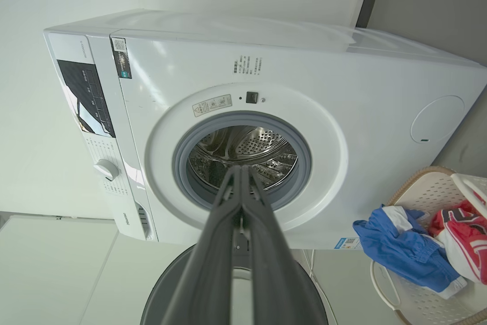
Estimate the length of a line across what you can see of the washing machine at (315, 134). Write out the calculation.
True size ≈ 82.0 cm
Endpoints: (76, 122), (446, 141)
Apparent size = √((446 - 76)² + (141 - 122)²) = 370 px
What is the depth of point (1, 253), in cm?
141.1
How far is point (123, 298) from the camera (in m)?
1.193
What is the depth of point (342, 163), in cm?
52.5
